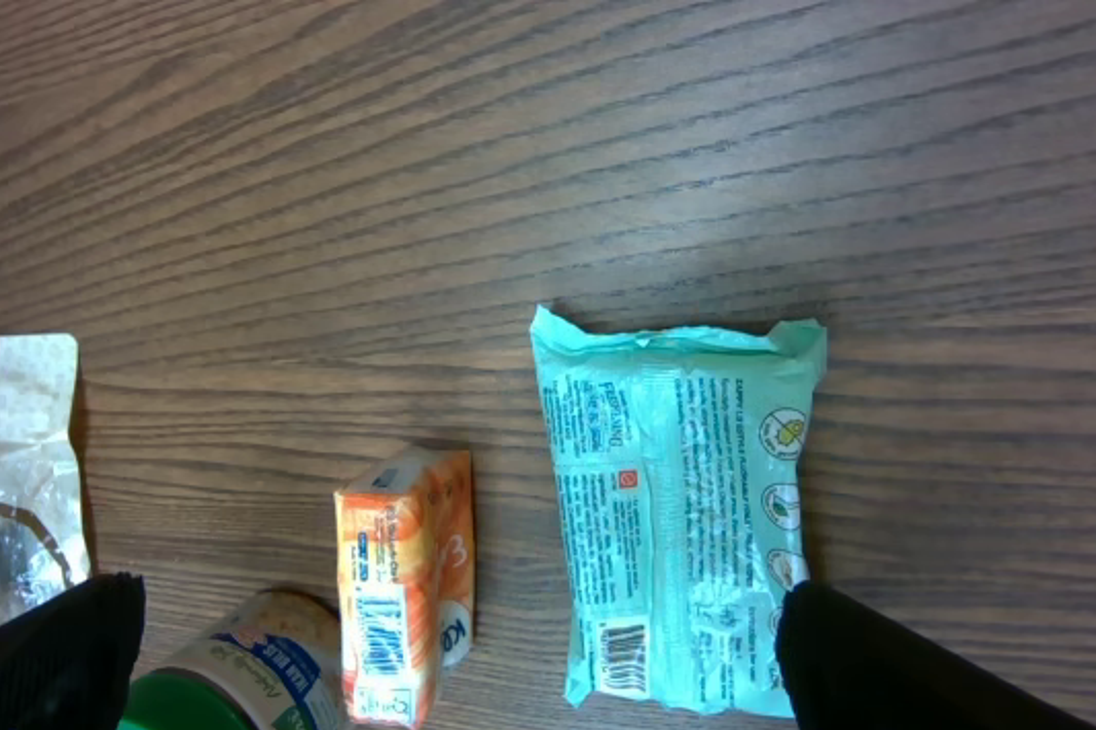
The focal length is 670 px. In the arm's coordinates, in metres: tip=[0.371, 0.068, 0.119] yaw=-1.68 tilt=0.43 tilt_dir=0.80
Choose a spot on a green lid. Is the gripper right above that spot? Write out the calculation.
Green lid: pixel (173, 696)
Where the gripper would land: (585, 435)
Error right in the image ≈ -0.115 m
Error up in the image ≈ -0.084 m
Image right, in the arm's axes = (cos(yaw), sin(yaw)) = (cos(-1.68), sin(-1.68)) = (-0.109, -0.994)
Image up, in the arm's axes = (-sin(yaw), cos(yaw)) = (0.994, -0.109)
Move = error right * image right + error up * image up = -0.115 * (-0.109, -0.994) + (-0.084) * (0.994, -0.109) = (-0.071, 0.123) m
Target = tip + move = (0.371, 0.068) + (-0.071, 0.123) = (0.300, 0.191) m
Distance to move = sqrt((-0.071)^2 + 0.123^2) = 0.142 m
Lined up (within 0.02 m)? 0.142 >= 0.02, so no
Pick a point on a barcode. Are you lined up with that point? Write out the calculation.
Barcode: pixel (622, 638)
Where the gripper would land: (585, 435)
Error right in the image ≈ 0.013 m
Error up in the image ≈ -0.062 m
Image right, in the arm's axes = (cos(yaw), sin(yaw)) = (cos(-1.68), sin(-1.68)) = (-0.109, -0.994)
Image up, in the arm's axes = (-sin(yaw), cos(yaw)) = (0.994, -0.109)
Move = error right * image right + error up * image up = 0.013 * (-0.109, -0.994) + (-0.062) * (0.994, -0.109) = (-0.063, -0.006) m
Target = tip + move = (0.371, 0.068) + (-0.063, -0.006) = (0.308, 0.062) m
Distance to move = sqrt((-0.063)^2 + (-0.006)^2) = 0.063 m
Lined up (within 0.02 m)? 0.063 >= 0.02, so no
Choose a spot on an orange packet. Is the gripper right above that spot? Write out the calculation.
Orange packet: pixel (408, 502)
Where the gripper would land: (585, 435)
Error right in the image ≈ -0.045 m
Error up in the image ≈ -0.019 m
Image right, in the arm's axes = (cos(yaw), sin(yaw)) = (cos(-1.68), sin(-1.68)) = (-0.109, -0.994)
Image up, in the arm's axes = (-sin(yaw), cos(yaw)) = (0.994, -0.109)
Move = error right * image right + error up * image up = -0.045 * (-0.109, -0.994) + (-0.019) * (0.994, -0.109) = (-0.014, 0.047) m
Target = tip + move = (0.371, 0.068) + (-0.014, 0.047) = (0.357, 0.115) m
Distance to move = sqrt((-0.014)^2 + 0.047^2) = 0.049 m
Lined up (within 0.02 m)? 0.049 >= 0.02, so no
